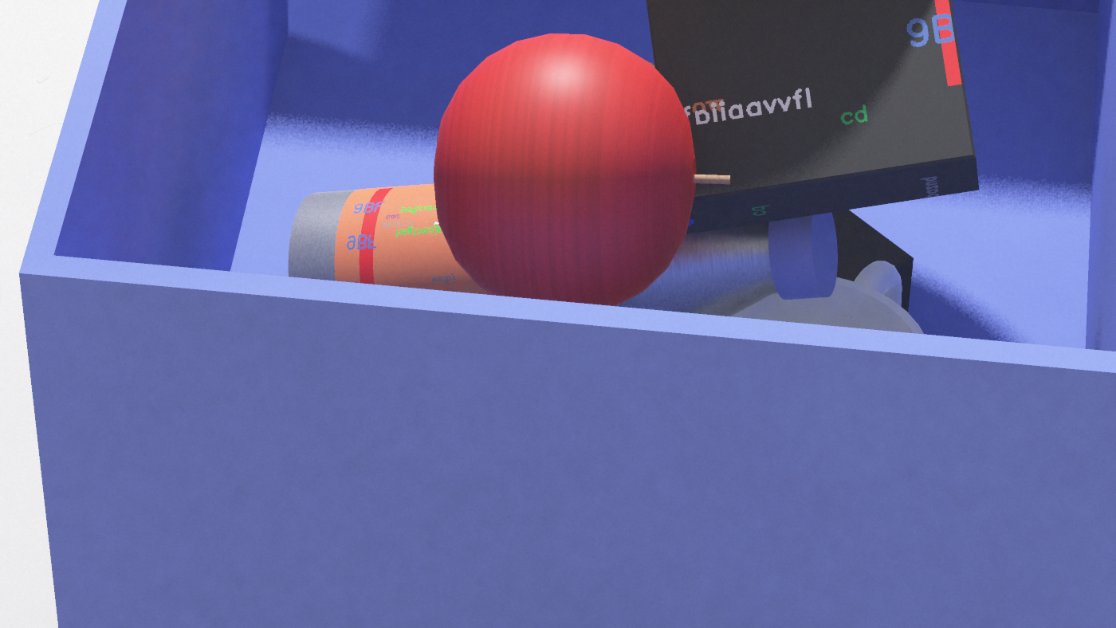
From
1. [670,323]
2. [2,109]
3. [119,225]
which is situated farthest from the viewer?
[2,109]

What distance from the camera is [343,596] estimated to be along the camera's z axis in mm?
1158

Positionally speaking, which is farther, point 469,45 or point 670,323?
point 469,45

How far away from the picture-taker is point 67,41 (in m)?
1.48

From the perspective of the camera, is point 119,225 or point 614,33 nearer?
point 119,225

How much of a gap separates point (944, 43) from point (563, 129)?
0.13 m

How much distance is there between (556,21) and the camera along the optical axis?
1.48 metres

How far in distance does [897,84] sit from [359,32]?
1.078 ft

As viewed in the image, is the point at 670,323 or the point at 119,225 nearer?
the point at 670,323

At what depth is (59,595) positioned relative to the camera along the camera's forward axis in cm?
117.2

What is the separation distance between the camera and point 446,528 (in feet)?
3.72

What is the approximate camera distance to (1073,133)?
4.741 feet

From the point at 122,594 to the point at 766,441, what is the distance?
0.647ft

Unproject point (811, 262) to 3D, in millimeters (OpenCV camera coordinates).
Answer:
(74, -15, 1217)

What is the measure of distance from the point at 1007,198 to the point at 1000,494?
1.104 feet

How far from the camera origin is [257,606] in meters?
1.17

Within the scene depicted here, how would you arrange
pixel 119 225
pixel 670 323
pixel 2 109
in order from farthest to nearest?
pixel 2 109, pixel 119 225, pixel 670 323

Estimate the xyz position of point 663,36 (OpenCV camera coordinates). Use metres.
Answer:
(0.031, -0.081, 1.211)

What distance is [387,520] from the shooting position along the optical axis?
113.4cm

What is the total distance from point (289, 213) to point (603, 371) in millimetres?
348

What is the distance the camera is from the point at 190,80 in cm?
127.6

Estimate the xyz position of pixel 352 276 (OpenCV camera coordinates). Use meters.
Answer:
(-0.061, -0.011, 1.248)

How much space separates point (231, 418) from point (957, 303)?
353 millimetres
